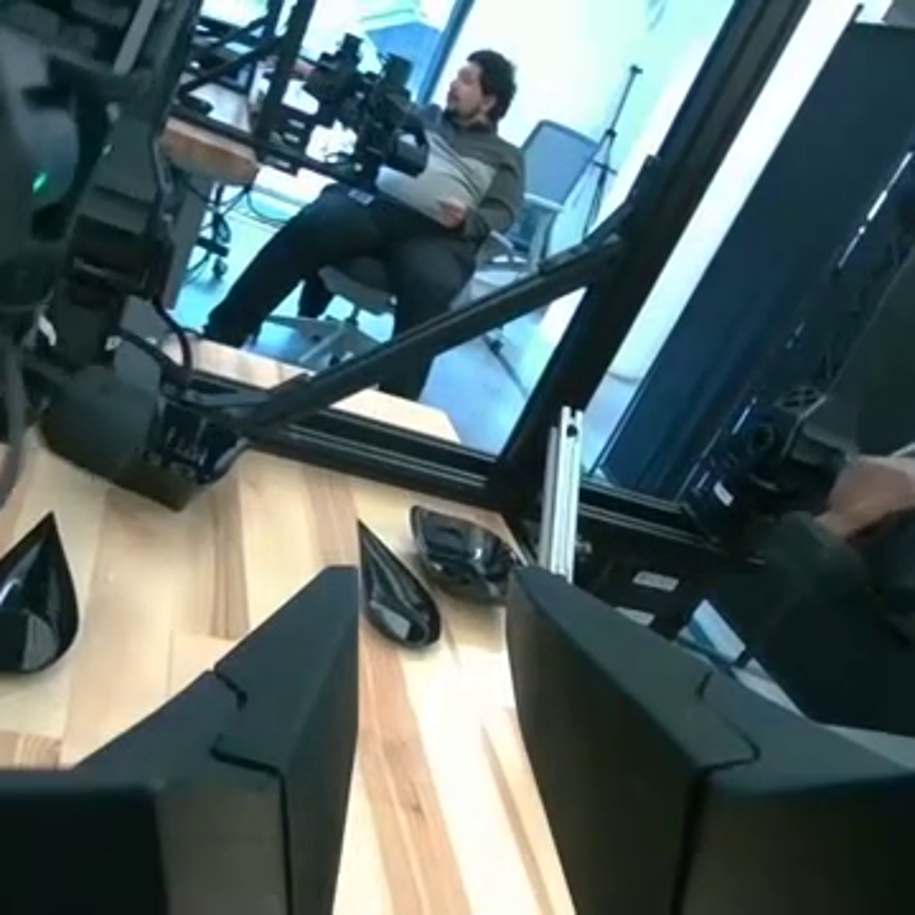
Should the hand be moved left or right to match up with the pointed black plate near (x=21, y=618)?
Looks like left.
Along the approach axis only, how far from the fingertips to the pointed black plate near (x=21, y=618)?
228 mm or so.
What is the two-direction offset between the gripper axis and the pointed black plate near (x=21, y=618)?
The gripper should go 166 mm to the left and 137 mm down.
